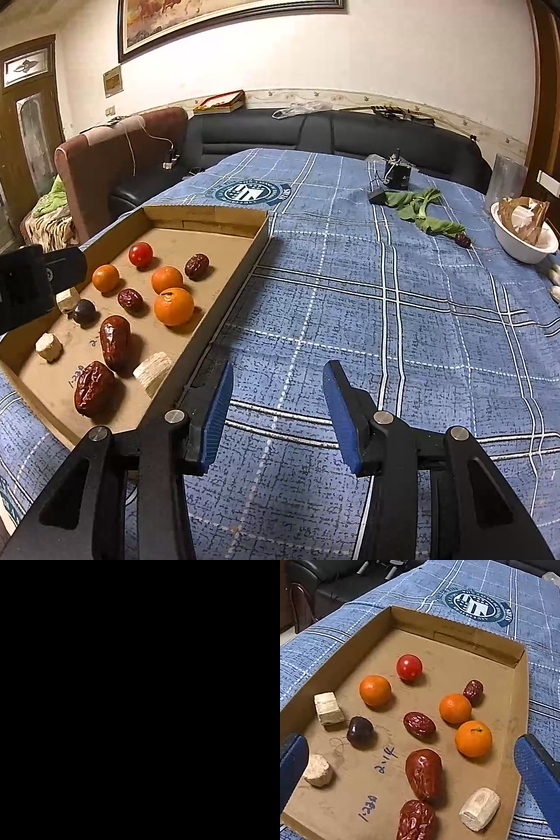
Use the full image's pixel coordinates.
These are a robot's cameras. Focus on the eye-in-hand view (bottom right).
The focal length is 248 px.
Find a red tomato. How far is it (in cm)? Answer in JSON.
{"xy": [409, 667], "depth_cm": 27.5}
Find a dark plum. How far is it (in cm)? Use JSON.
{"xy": [359, 733], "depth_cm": 21.2}
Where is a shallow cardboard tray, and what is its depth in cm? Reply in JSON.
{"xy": [518, 698], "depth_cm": 26.7}
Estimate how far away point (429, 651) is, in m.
0.34
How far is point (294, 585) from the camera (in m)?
1.35
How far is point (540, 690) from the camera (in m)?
0.31
